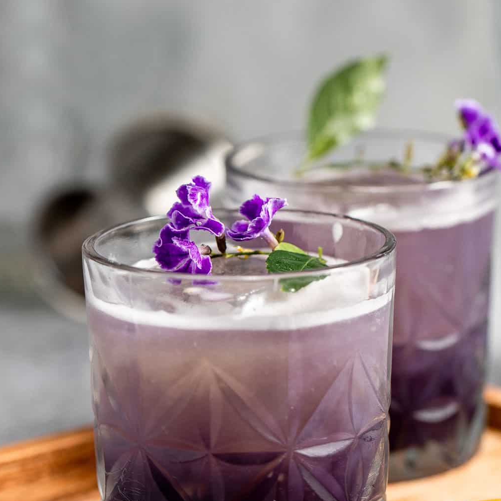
Q: Report the depth value at the blurred metal utensil at (119, 198).
A: about 0.807 m
Q: Tell me the width of the small green leaf at (345, 105) in the real world.
A: about 0.021 m
Q: What does the small green leaf at (345, 105) measure lengthwise?
A: about 0.041 m
Q: What distance separates the purple flower garnish at (481, 132) from the blurred metal utensil at (119, 198)?
A: about 0.250 m
Q: What's the z-distance of the glass rim at (267, 276) from the camera?
A: about 0.480 m
Q: Give the true size of the white foam layer at (253, 307) along its longest axis.
A: about 0.073 m
